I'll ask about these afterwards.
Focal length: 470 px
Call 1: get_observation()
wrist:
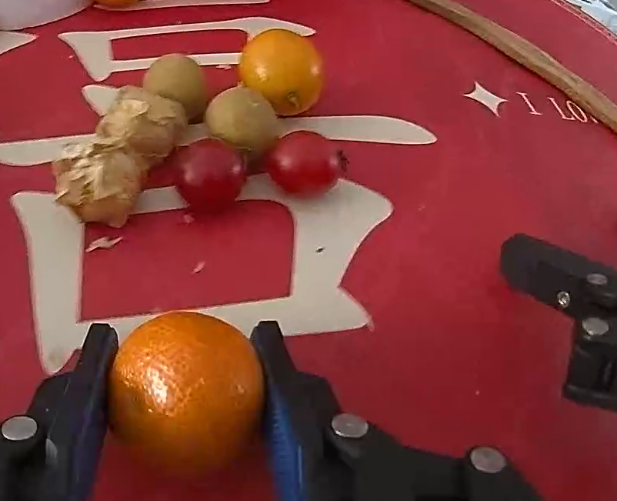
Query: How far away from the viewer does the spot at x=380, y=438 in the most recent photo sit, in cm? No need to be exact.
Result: 8 centimetres
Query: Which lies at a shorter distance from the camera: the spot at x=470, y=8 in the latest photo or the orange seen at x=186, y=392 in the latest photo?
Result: the orange seen at x=186, y=392 in the latest photo
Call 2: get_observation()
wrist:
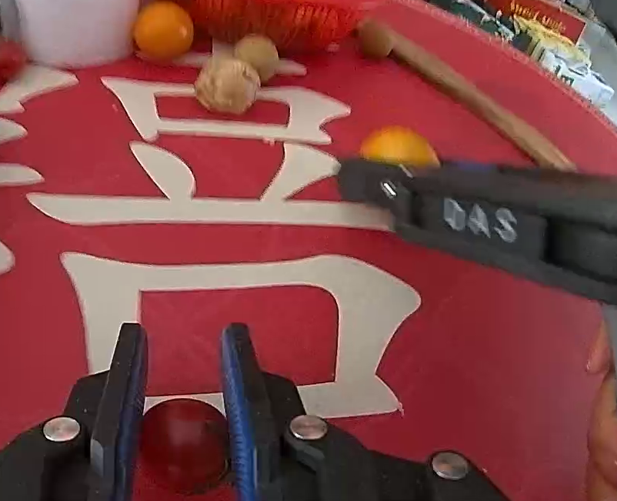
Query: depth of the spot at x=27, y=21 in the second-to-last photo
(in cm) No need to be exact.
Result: 19 centimetres
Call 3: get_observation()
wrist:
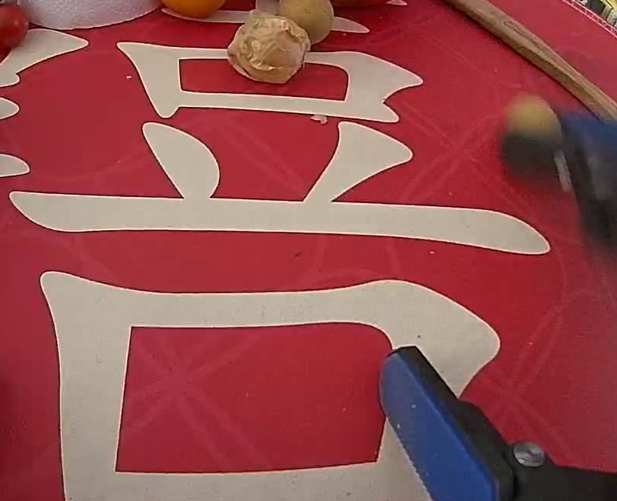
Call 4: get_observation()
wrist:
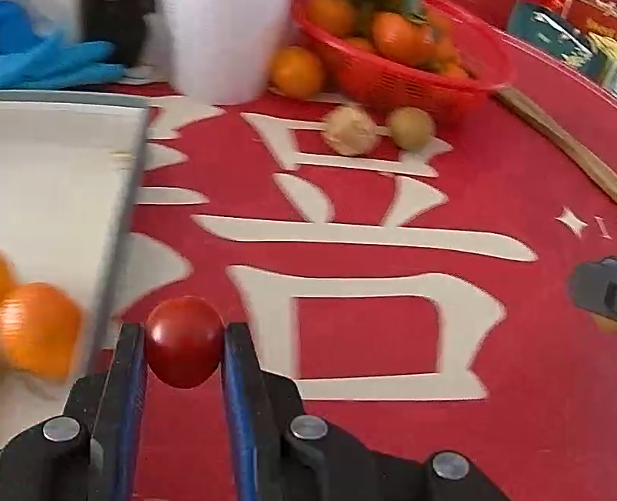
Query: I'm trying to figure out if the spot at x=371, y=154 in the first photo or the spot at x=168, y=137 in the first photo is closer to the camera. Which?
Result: the spot at x=168, y=137 in the first photo
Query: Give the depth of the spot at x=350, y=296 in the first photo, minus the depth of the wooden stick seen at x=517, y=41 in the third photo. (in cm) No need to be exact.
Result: -9 centimetres
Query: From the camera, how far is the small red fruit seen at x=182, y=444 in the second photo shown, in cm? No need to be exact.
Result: 10 centimetres
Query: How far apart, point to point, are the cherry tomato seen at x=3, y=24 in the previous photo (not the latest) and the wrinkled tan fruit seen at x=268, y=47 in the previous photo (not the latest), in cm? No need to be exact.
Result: 11 centimetres
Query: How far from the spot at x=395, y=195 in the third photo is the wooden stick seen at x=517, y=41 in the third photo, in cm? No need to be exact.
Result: 16 centimetres
